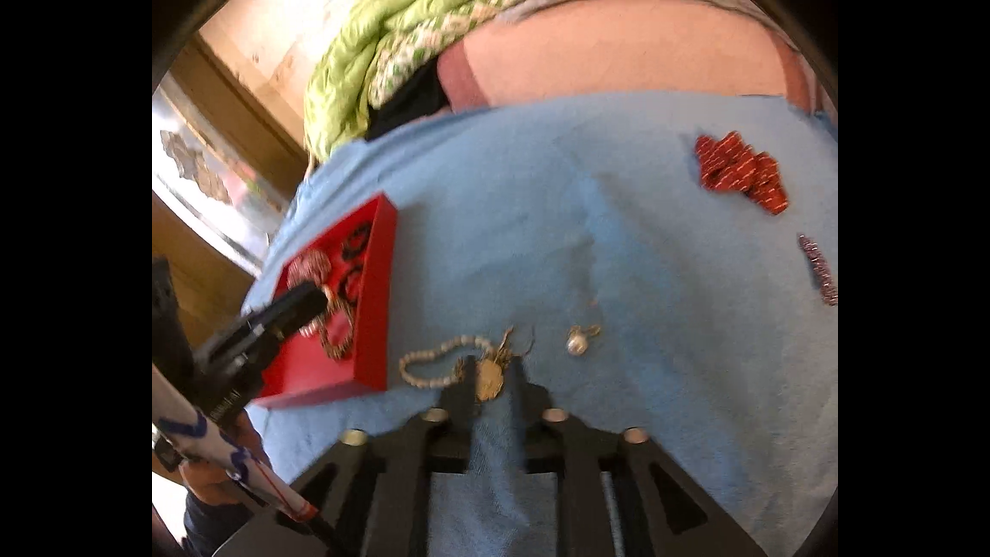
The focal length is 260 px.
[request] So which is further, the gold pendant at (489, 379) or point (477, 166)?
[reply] point (477, 166)
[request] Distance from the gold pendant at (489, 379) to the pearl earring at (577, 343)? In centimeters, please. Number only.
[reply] 5.8
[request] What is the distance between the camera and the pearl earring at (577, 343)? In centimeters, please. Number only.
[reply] 14.4
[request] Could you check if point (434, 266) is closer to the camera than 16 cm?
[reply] no
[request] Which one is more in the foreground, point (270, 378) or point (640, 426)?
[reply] point (640, 426)
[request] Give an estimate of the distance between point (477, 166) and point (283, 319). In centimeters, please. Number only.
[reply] 26.8
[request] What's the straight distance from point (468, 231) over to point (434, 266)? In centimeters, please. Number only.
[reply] 4.5
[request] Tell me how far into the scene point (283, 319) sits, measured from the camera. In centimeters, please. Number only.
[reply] 11.7
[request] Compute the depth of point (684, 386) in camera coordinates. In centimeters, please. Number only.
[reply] 10.9
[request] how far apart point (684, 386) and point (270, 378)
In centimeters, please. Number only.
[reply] 44.9
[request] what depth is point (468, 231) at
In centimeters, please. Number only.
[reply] 23.9
